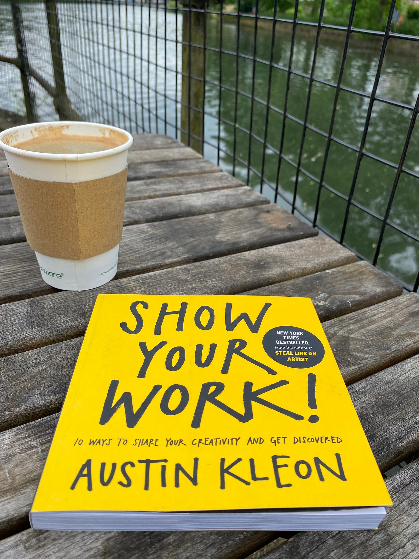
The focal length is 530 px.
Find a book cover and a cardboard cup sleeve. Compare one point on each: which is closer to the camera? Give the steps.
Book cover: at (208, 412), depth ≈ 28.8 cm
Cardboard cup sleeve: at (71, 214), depth ≈ 35.6 cm
Compare the depths: 28.8 < 35.6
Answer: book cover
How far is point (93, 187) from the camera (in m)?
0.35
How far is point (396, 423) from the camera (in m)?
0.31
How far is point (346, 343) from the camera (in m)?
0.37
